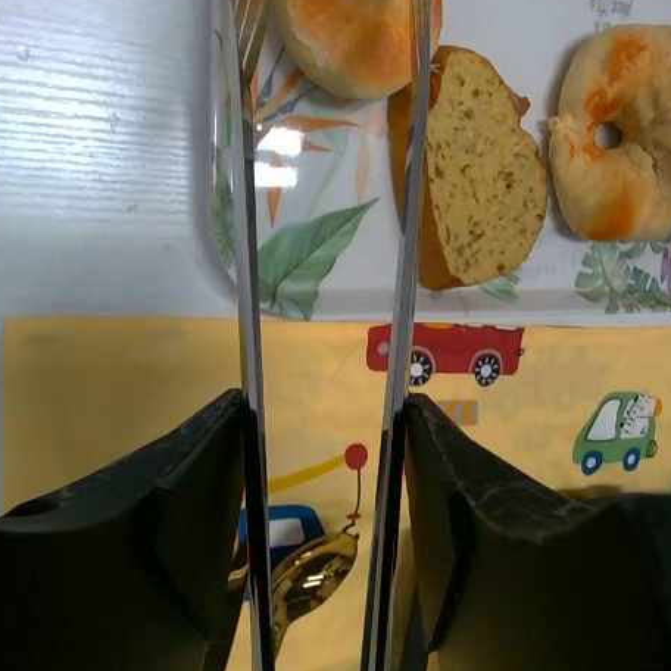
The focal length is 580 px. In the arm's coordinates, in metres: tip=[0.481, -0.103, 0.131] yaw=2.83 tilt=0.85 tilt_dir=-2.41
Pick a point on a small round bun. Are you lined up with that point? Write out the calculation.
Small round bun: at (352, 31)
Spot straight below the gripper: (206, 338)
Error right in the picture ≈ 0.045 m
Error up in the picture ≈ 0.115 m
Picture right, in the arm's axes = (cos(yaw), sin(yaw)) = (cos(2.83), sin(2.83)) = (-0.952, 0.307)
Picture up, in the arm's axes = (-sin(yaw), cos(yaw)) = (-0.307, -0.952)
Move = error right × picture right + error up × picture up = 0.045 × (-0.952, 0.307) + 0.115 × (-0.307, -0.952) = (-0.078, -0.096) m
New position = tip + move = (0.481, -0.103) + (-0.078, -0.096) = (0.403, -0.199) m
Length of the move = √((-0.078)² + (-0.096)²) = 0.124 m
Lined up (within 0.02 m)? 0.124 ≥ 0.02, so no
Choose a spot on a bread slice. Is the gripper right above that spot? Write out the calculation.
Bread slice: at (477, 172)
Spot straight below the gripper: (206, 338)
Error right in the picture ≈ 0.116 m
Error up in the picture ≈ 0.071 m
Picture right, in the arm's axes = (cos(yaw), sin(yaw)) = (cos(2.83), sin(2.83)) = (-0.952, 0.307)
Picture up, in the arm's axes = (-sin(yaw), cos(yaw)) = (-0.307, -0.952)
Move = error right × picture right + error up × picture up = 0.116 × (-0.952, 0.307) + 0.071 × (-0.307, -0.952) = (-0.132, -0.032) m
New position = tip + move = (0.481, -0.103) + (-0.132, -0.032) = (0.349, -0.135) m
Length of the move = √((-0.132)² + (-0.032)²) = 0.136 m
Lined up (within 0.02 m)? 0.136 ≥ 0.02, so no
